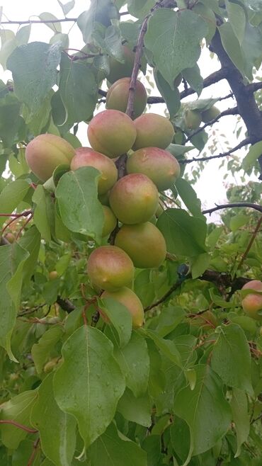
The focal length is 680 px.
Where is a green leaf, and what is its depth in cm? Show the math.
Position in the image: (92, 377)
Edge pixels: (85, 326), (92, 442)
Apparent span = √((92 - 85)² + (442 - 326)²) = 116 px
True span ≈ 8.4 cm
Distance = focal length × true span / apparent span = 680 × 8.4 / 116 = 49.2 cm
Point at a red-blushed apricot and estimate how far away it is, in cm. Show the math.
Position in the image: (155, 166)
Edge pixels: (131, 155), (178, 176)
Apparent span = √((178 - 131)² + (176 - 155)²) = 51 px
True span ≈ 4.6 cm
Distance = focal length × true span / apparent span = 680 × 4.6 / 51 = 61.3 cm
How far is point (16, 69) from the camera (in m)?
0.626
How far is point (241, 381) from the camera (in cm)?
61.5
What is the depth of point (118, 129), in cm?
60.2
